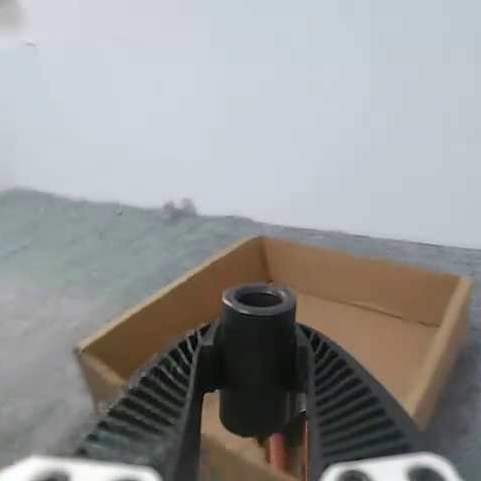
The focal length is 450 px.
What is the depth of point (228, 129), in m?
0.411
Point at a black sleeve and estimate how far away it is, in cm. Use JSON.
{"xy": [256, 356], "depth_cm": 11.1}
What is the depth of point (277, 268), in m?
0.320
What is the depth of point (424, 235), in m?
0.376
